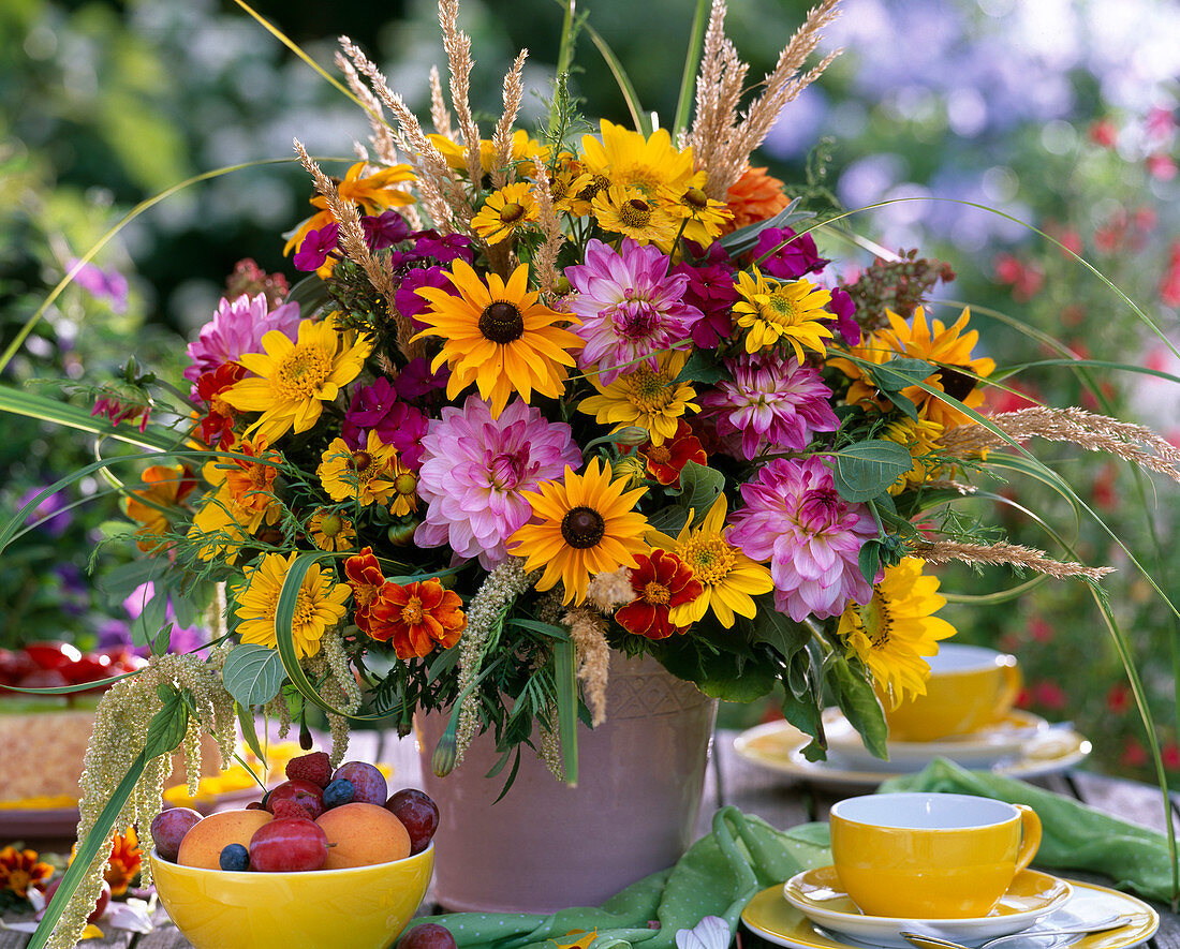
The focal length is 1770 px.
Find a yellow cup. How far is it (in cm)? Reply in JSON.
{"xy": [930, 853], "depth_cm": 92.4}
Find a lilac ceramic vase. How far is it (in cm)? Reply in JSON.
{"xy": [583, 817], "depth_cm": 101.3}
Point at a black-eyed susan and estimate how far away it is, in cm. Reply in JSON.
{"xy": [497, 337], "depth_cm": 92.8}
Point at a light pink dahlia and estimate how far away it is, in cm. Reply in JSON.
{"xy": [486, 474], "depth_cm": 93.8}
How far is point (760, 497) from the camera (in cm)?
94.2
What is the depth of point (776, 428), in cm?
95.7
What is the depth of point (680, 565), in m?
0.914
